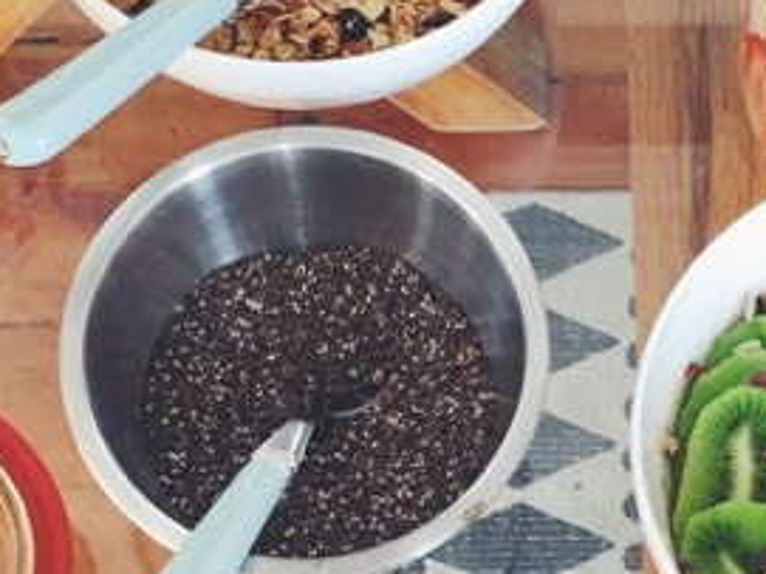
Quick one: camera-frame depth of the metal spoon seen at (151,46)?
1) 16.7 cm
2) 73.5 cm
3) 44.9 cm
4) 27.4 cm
2
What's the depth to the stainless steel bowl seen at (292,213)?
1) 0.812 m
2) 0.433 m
1
